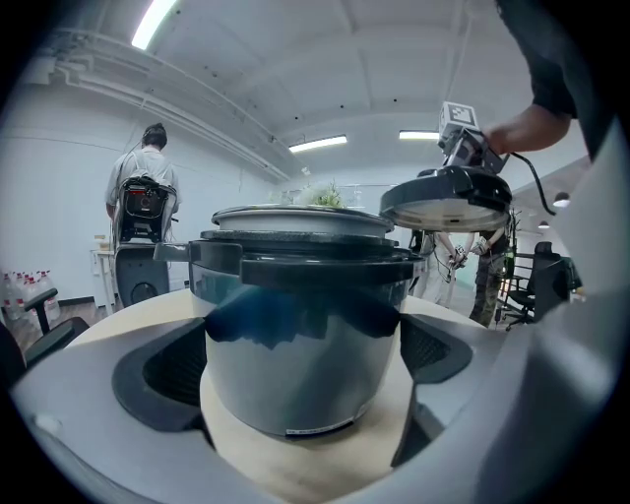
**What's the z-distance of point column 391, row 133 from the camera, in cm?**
The camera is 278.1 centimeters from point column 391, row 133.

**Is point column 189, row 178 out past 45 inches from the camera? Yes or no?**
yes

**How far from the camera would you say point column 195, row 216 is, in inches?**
The depth is 92.0 inches.

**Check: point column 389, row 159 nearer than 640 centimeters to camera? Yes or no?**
yes

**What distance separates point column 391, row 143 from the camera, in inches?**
Estimated at 121.2 inches.

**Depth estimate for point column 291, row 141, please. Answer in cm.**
The depth is 347.4 centimeters.

